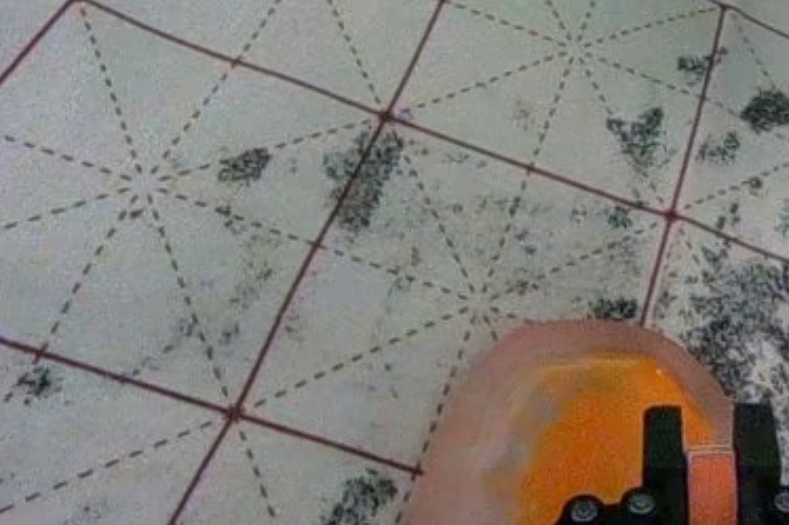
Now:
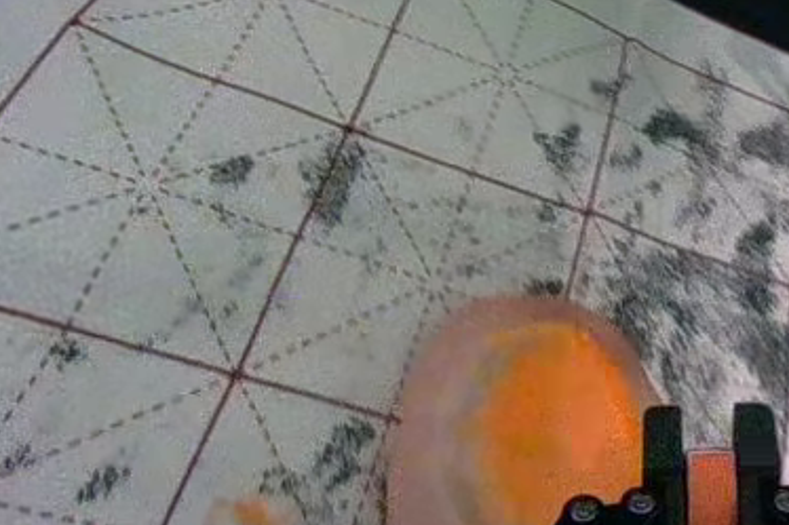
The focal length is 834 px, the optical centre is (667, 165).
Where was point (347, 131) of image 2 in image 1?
[383, 119]
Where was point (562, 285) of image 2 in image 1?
[636, 306]
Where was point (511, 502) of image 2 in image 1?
out of view
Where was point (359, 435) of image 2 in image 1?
[377, 493]
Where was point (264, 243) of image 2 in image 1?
[276, 253]
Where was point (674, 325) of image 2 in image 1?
[776, 358]
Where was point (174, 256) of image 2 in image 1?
[168, 268]
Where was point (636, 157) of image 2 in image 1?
[732, 147]
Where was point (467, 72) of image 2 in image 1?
[529, 48]
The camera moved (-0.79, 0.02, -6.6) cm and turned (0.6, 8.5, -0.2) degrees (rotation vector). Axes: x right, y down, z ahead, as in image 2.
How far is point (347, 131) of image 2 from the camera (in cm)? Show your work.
In image 1: (383, 119)
Lens distortion: small
Without the rotation = (383, 119) rotated by (-0.6, -8.5, 0.2) degrees = (237, 124)
Disparity in x = 237 − 347 = -110 px
Pixels from centre = 237 − 667 = -430 px
Depth = (focal length × move right − pixels from centre × move ahead) / disparity = (834 × (-0.79) − (-430) × (-6.6)) / (-110) = (-658.86 − 2838) / (-110) = -3496.86 / (-110) = 31.8 cm
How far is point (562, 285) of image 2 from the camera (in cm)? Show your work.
In image 1: (636, 306)
Lens distortion: small
Without the rotation = (636, 306) rotated by (-0.6, -8.5, 0.2) degrees = (510, 317)
Disparity in x = 510 − 562 = -52 px
Pixels from centre = 510 − 667 = -157 px
Depth = (focal length × move right − pixels from centre × move ahead) / disparity = (834 × (-0.79) − (-157) × (-6.6)) / (-52) = (-658.86 − 1036.2) / (-52) = -1695.06 / (-52) = 32.6 cm
